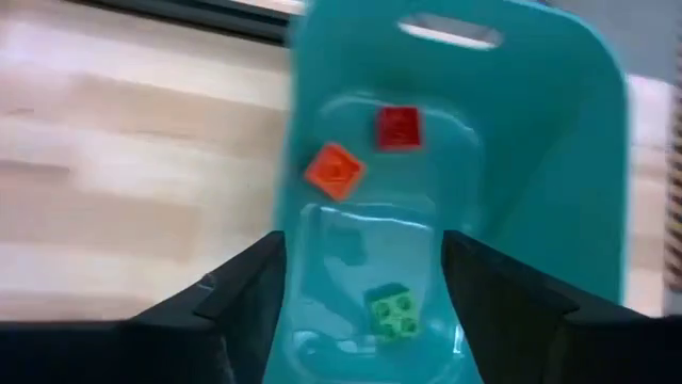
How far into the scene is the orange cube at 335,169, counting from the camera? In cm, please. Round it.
27
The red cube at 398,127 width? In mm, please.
34
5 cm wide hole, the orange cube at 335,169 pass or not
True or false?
True
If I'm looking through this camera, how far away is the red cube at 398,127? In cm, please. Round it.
27
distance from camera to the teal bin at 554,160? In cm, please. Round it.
23
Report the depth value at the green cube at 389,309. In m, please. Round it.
0.27
